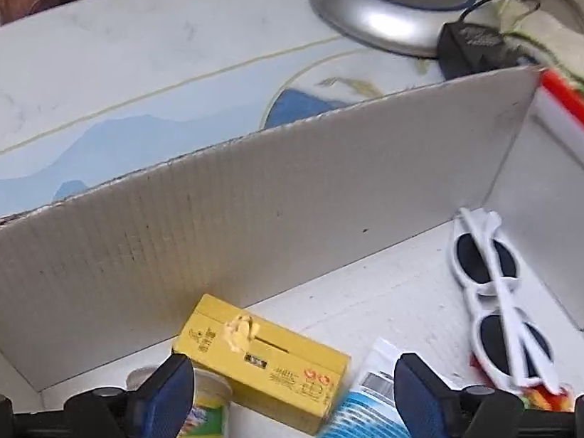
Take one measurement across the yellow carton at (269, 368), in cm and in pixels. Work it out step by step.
Actual size ≈ 7.3 cm
Edges: (180, 330), (337, 398)
Apparent size = √((337 - 180)² + (398 - 330)²) = 171 px
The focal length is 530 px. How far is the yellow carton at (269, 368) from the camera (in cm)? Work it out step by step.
Depth = focal length × actual size / apparent size = 530 × 7.3 / 171 = 22.6 cm
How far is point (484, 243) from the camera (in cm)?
28.5
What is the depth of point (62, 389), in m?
0.233
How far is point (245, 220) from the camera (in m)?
0.219
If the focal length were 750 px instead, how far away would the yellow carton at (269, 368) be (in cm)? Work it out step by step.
Depth = focal length × actual size / apparent size = 750 × 7.3 / 171 = 32.0 cm
